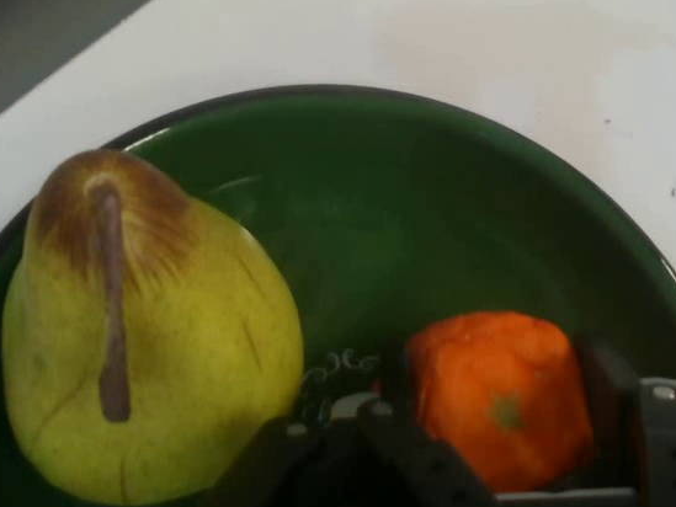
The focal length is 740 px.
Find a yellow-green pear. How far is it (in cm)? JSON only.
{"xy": [149, 337], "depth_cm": 15.0}
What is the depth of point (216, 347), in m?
0.161
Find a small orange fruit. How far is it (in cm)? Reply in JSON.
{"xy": [496, 412], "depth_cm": 16.1}
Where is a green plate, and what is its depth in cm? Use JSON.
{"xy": [456, 202], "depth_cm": 25.0}
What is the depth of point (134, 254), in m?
0.145
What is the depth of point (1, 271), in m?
0.195
